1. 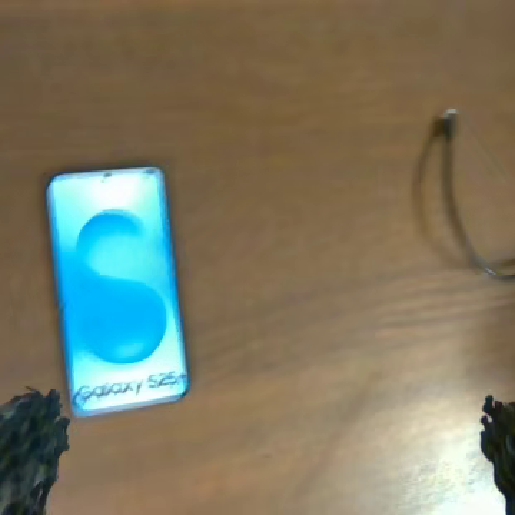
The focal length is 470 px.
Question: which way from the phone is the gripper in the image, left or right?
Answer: right

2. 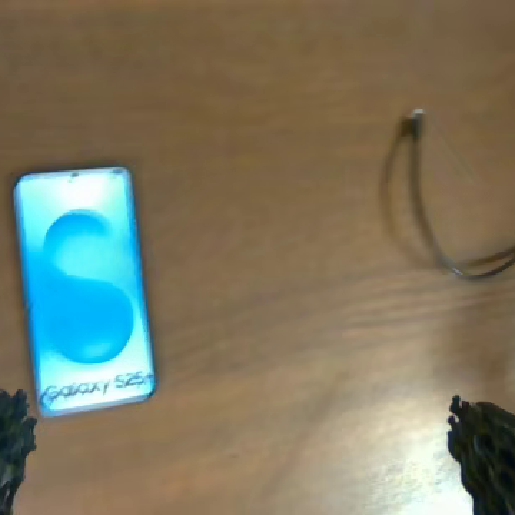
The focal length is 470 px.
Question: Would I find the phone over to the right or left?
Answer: left

